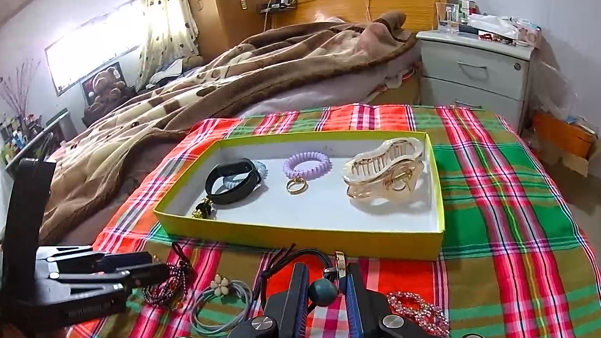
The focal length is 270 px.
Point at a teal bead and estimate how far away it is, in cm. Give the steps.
Pixel: (322, 292)
Edges: (312, 302), (332, 282)
Size in pixels = √((332 − 312)² + (302 − 282)²) = 28 px
True size ≈ 1.3 cm
Distance from the camera = focal length × true size ÷ size in pixels = 270 × 1.3 ÷ 28 = 12.5 cm
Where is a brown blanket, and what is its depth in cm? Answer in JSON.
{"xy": [248, 79], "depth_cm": 62.8}
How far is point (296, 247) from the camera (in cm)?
21.1
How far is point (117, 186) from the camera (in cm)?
45.5
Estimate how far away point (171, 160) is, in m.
0.38
